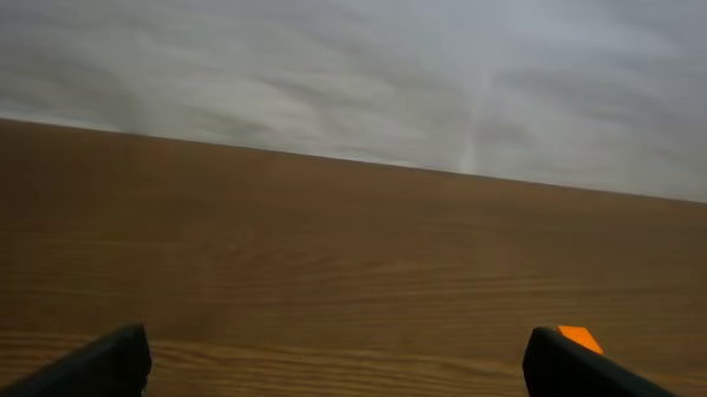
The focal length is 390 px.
Need to know the nearer one: the spot at pixel [325, 338] or the spot at pixel [243, 206].
That's the spot at pixel [325, 338].

What is the distance between the spot at pixel [482, 52] and the spot at pixel [628, 126], measured point to point?
Best guess: 28cm.

Let me know the depth of the spot at pixel [482, 52].
58cm from the camera.

Compute the depth of the spot at pixel [628, 126] in camera coordinates.
Maybe 66cm.

I'm trying to figure out if the spot at pixel [77, 28] or the spot at pixel [395, 348] is closer to the camera. Which?
Should be the spot at pixel [395, 348].

Taking depth into account, what's the distance between the spot at pixel [243, 206] and the spot at pixel [467, 226]?
About 29cm, straight-line.

I want to know how far the spot at pixel [325, 338] is from the spot at pixel [395, 348].
The distance is about 6cm.

